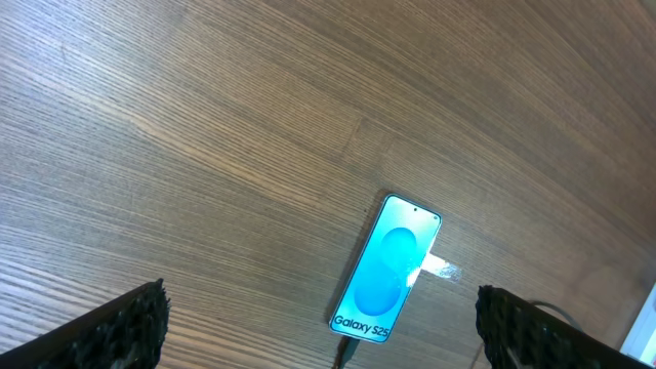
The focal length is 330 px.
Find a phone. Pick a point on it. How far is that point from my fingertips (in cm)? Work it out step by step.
Where the fingertips would meet: at (325, 303), depth ≈ 9.5 cm
Phone: at (406, 226), depth ≈ 32.9 cm
Ahead = object depth - fingertip depth = 32.9 - 9.5 = 23.4 cm
Right of the fingertips ≈ 7.8 cm
Down from the fingertips ≈ 0.6 cm
Distance = √(ahead² + right² + down²) = √(23.4² + 7.8² + 0.6²) = 24.7 cm
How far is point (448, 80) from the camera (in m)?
0.328
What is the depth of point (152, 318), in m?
0.088
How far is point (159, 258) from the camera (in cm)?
27.0
